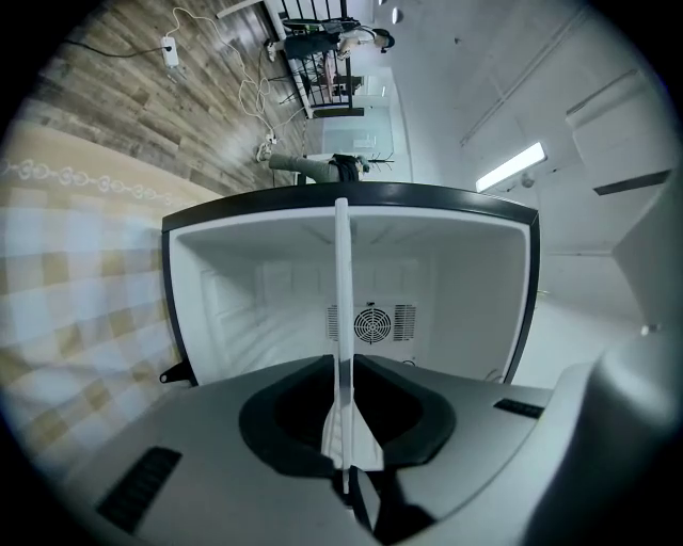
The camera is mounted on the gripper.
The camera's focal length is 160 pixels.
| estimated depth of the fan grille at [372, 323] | 1.1 ft. |
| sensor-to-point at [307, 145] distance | 8.9 ft. |
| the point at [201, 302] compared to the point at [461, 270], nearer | The point at [201, 302]. |
